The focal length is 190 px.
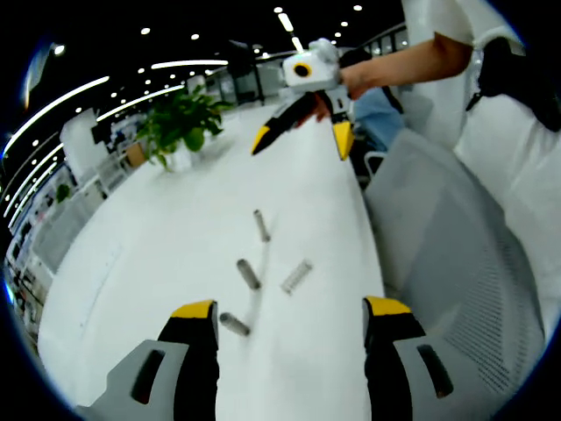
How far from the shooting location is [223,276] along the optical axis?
26.1 centimetres

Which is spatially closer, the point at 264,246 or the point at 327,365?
the point at 327,365

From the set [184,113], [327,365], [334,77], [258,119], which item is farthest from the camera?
[258,119]

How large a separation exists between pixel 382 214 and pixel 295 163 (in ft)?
0.930

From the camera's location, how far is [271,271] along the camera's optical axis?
0.259 m

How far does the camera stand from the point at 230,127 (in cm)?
104.3

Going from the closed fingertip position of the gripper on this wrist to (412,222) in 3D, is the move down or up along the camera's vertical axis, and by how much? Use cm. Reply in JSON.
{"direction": "up", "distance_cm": 4.7}

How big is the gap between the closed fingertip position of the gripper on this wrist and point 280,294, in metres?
0.124

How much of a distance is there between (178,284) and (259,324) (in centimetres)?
15.8

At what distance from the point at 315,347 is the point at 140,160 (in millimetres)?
4519

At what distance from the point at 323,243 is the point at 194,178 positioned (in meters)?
0.472

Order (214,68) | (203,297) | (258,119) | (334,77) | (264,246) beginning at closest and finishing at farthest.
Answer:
(334,77), (203,297), (264,246), (258,119), (214,68)

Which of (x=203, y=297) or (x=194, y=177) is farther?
(x=194, y=177)

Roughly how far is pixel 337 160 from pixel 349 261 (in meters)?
0.317

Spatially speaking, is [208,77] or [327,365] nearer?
[327,365]

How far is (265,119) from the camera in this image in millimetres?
1027

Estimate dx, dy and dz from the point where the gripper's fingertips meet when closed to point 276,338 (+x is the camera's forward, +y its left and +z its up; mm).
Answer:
(69, 16, -86)

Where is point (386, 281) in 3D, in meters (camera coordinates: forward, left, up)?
(0.244, -0.153, -0.103)

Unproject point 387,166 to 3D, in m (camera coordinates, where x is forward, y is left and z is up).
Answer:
(0.296, -0.182, 0.088)

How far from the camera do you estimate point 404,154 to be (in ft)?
0.833

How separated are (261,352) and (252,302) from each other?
0.070 meters

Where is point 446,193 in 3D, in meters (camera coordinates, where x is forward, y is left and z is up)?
(0.179, -0.212, 0.028)

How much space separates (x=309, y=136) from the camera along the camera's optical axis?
25.90 inches

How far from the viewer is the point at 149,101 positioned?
12.505ft

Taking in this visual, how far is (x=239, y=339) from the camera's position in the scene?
186mm

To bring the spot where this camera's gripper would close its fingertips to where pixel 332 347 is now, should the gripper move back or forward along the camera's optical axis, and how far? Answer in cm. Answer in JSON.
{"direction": "forward", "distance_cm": 5.0}

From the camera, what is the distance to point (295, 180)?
431 mm
